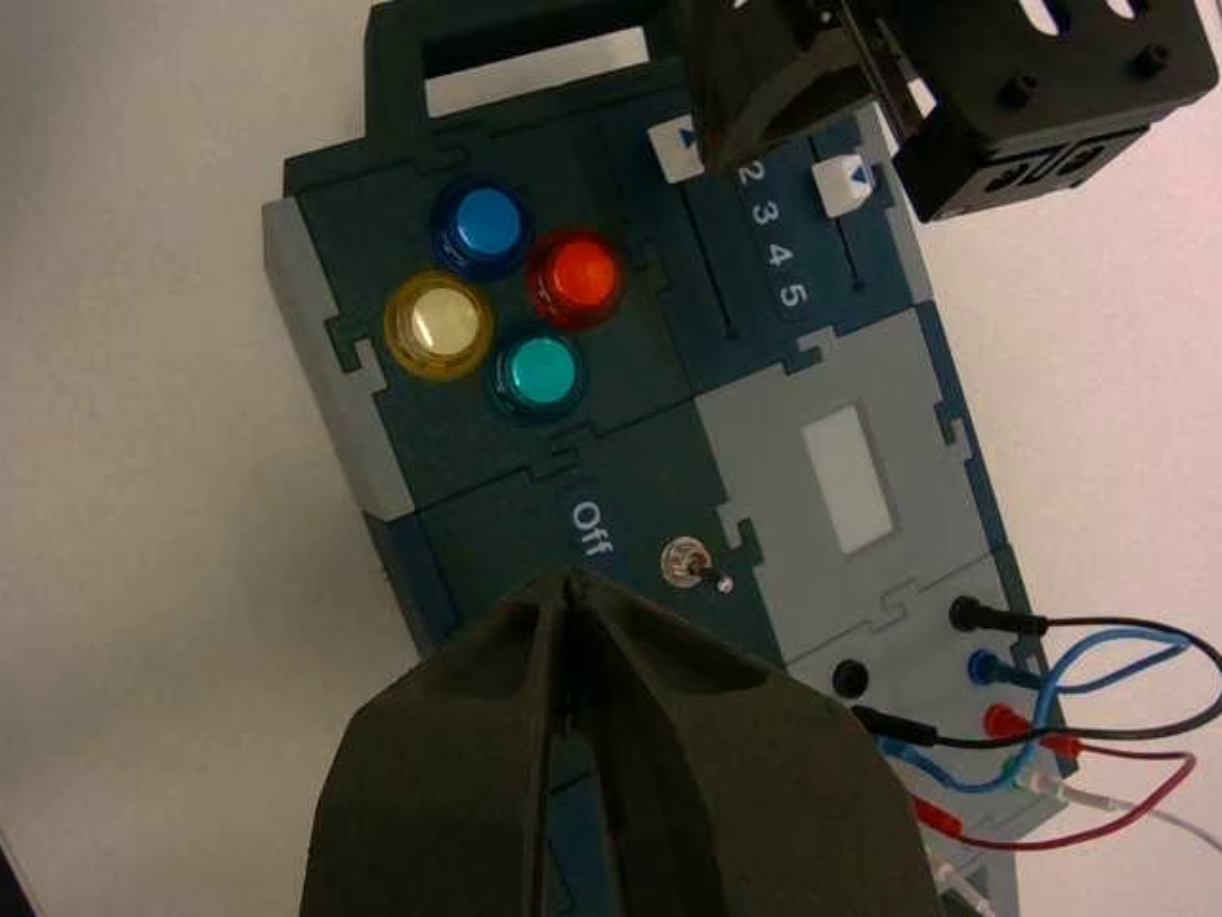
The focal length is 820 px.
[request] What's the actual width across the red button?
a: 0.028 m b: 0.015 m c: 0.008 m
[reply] a
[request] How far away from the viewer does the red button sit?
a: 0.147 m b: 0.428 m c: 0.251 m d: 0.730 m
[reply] c
